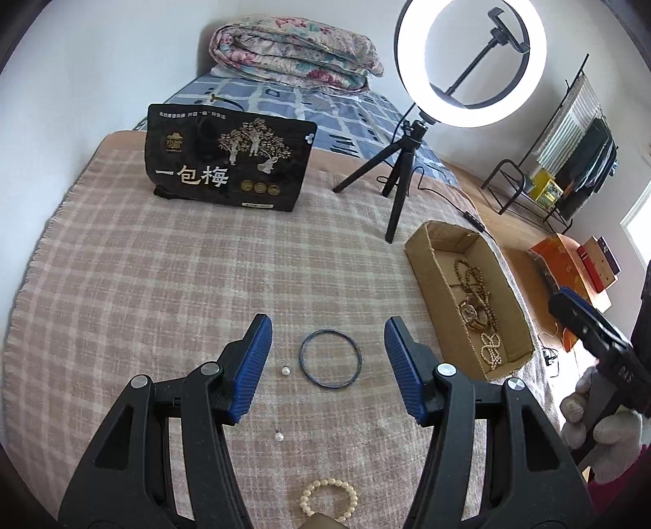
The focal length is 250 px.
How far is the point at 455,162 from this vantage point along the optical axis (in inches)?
72.68

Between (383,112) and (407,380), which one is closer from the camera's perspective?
(407,380)

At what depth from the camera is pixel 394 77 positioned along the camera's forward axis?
1287mm

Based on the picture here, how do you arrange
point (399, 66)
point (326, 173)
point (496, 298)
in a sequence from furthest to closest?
point (326, 173), point (496, 298), point (399, 66)

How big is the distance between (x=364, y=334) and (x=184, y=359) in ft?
0.68

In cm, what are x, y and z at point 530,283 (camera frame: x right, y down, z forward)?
(127.8, 16.7, 118.1)

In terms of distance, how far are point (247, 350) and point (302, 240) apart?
272mm

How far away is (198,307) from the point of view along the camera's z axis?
0.25 m

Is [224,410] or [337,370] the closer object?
[224,410]

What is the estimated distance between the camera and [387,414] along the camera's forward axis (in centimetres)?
23.7

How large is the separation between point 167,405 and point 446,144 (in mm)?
2162

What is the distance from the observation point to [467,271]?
0.42 m

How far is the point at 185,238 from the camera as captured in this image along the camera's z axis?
0.29 meters

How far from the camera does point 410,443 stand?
8.56 inches

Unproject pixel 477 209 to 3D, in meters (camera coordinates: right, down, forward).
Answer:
(1.042, -0.323, 1.480)

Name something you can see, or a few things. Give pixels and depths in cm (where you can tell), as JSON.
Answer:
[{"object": "bead bracelet", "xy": [328, 499]}, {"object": "bangle", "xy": [330, 359]}, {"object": "blanket", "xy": [163, 285], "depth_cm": 24.5}]

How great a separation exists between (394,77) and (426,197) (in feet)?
4.16

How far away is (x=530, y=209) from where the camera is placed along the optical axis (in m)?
2.06
